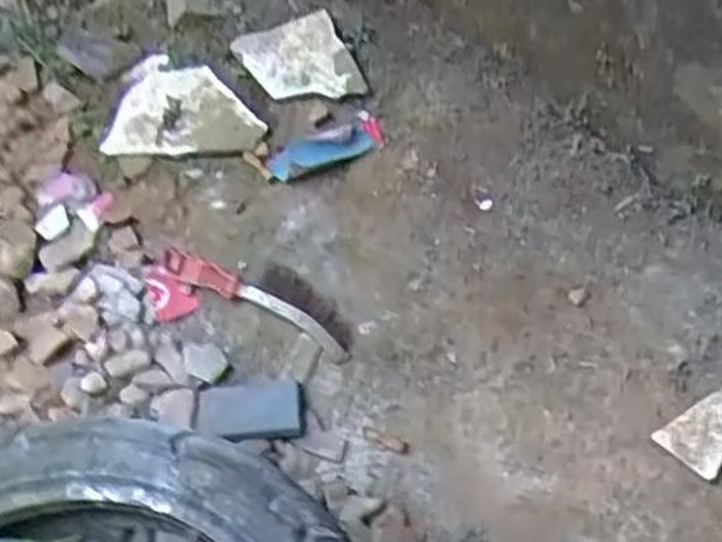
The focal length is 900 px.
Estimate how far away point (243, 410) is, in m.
0.818
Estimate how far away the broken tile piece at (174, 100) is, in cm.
101.8
